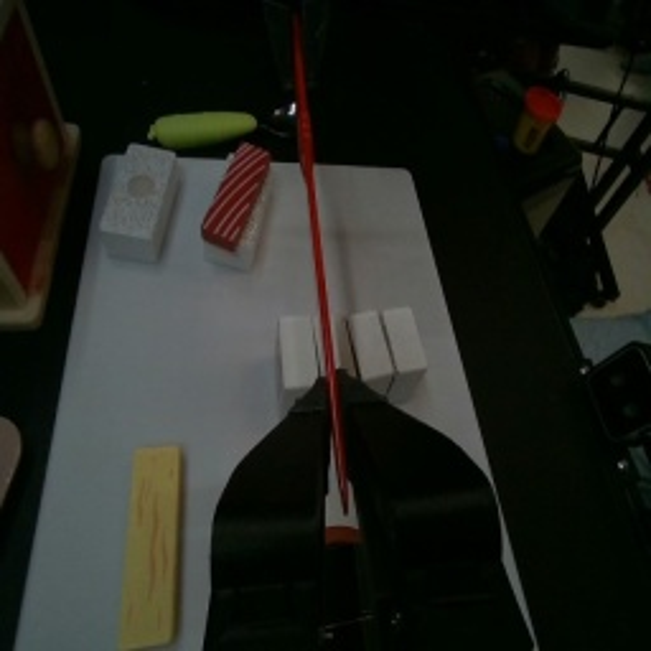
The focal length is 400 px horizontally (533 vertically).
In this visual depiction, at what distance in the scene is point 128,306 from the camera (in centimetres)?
27.6

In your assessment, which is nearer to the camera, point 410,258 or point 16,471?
point 16,471

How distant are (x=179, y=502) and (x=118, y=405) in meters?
0.07

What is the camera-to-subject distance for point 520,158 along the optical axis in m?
0.68

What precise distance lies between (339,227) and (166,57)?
22.9 cm

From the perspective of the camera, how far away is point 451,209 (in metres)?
0.37

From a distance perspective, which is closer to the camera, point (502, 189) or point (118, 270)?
point (118, 270)

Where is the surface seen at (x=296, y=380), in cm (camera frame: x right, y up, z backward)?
(-1.7, -2.3, -22.9)

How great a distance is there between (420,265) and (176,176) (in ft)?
0.68

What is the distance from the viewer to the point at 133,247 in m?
0.28

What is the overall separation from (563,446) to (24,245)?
0.39m

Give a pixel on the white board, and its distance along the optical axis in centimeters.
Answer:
[153,357], 26.4 centimeters

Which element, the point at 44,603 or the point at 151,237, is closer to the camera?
the point at 44,603

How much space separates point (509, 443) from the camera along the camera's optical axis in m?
0.28

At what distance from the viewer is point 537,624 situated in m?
0.24

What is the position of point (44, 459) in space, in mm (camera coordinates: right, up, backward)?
(-164, -58, -230)

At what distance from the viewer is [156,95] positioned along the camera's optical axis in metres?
0.37

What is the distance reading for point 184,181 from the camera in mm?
330
